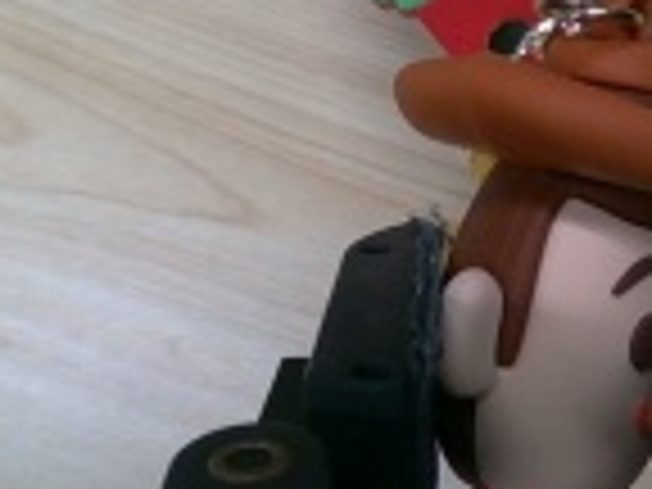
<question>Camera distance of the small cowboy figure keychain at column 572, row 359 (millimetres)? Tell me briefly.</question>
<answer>88 millimetres from the camera.</answer>
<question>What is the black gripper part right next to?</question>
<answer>It is right next to the side of the figure's head, by its ear.</answer>
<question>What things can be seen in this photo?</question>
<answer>A figure with brown hair and a brown hat, a metal ring or chain, a black gripper part, a red item partly in view and a pale wood-grain surface.</answer>
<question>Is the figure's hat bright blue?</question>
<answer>No, it's brown.</answer>
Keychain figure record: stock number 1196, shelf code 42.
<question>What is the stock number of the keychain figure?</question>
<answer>The keychain figure's stock number is 1196.</answer>
